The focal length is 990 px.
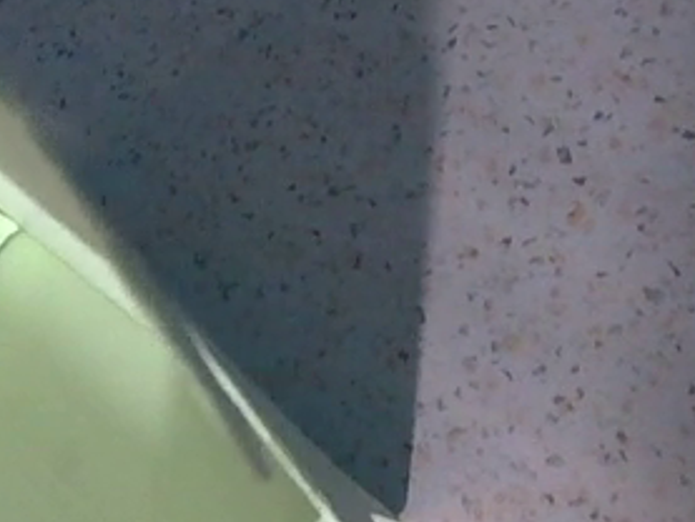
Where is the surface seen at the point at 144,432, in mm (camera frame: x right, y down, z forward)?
(-53, 45, 253)

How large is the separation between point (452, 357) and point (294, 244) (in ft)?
0.17

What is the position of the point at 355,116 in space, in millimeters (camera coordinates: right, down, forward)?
(2, -39, 265)

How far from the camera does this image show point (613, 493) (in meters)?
0.22

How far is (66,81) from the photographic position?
30.0cm

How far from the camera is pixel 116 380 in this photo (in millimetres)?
261

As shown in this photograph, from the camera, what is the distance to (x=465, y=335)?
237 millimetres

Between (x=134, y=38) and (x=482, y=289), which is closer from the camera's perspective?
(x=482, y=289)

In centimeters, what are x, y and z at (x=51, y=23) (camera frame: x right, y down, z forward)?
(-9.6, -7.7, 31.0)

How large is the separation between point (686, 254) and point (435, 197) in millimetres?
60

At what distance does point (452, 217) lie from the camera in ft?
0.81

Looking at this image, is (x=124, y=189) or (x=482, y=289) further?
(x=124, y=189)

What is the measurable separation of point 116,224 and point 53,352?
0.132 ft

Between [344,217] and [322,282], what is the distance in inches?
0.72

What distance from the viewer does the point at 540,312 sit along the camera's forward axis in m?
0.23

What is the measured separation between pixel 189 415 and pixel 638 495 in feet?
0.36

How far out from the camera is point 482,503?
22.3 cm

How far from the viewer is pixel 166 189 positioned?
27.6cm

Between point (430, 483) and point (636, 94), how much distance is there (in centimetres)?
10.5

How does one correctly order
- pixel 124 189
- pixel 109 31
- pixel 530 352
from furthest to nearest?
pixel 109 31 → pixel 124 189 → pixel 530 352

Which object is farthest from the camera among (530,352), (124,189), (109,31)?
(109,31)

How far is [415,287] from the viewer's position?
24.4cm
